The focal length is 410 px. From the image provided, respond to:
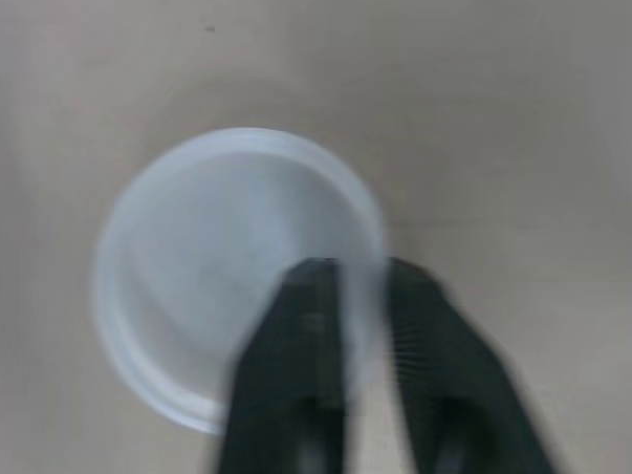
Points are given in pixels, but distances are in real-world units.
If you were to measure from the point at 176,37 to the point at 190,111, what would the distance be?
0.019 metres

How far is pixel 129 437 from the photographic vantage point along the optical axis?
97mm

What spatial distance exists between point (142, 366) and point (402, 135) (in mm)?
81

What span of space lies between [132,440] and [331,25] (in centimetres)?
10.9

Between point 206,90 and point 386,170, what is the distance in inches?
1.86

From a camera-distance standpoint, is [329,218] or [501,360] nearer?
[501,360]

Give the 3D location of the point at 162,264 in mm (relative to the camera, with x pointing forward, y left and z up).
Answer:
(100, 37, -7)

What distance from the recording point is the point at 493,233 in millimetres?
90

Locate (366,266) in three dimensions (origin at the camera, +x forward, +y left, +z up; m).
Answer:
(0.093, -0.011, -0.007)

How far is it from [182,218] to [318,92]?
4.4 cm

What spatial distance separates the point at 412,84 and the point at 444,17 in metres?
0.017

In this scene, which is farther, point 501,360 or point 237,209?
point 237,209

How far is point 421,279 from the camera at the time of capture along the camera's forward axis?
8.0 centimetres

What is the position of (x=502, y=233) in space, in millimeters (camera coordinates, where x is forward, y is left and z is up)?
(90, -41, 1)

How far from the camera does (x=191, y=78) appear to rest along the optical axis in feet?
0.325

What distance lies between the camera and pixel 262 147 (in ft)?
0.310

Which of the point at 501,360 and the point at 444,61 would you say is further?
the point at 444,61

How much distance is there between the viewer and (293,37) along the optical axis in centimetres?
9.6

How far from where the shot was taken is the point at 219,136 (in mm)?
97

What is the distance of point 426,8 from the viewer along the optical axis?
0.093 meters

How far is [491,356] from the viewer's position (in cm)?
6.6
